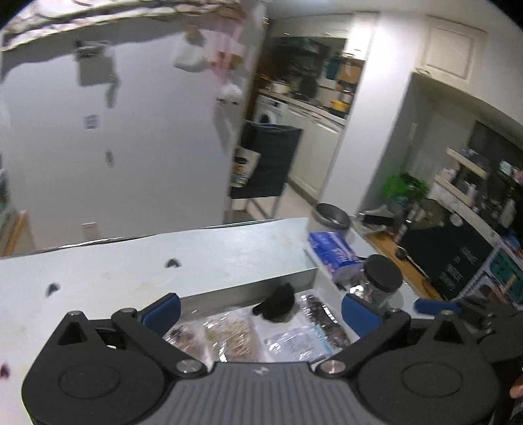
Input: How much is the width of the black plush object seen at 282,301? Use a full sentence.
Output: The black plush object seen at 282,301 measures 67 mm across.
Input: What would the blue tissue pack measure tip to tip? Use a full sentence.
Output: In the real world, the longest dimension of the blue tissue pack is about 130 mm.
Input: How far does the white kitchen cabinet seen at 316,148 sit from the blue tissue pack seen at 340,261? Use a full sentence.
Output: The actual distance between the blue tissue pack seen at 340,261 and the white kitchen cabinet seen at 316,148 is close to 1879 mm.
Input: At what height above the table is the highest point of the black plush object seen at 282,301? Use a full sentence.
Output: The top of the black plush object seen at 282,301 is 47 mm above the table.
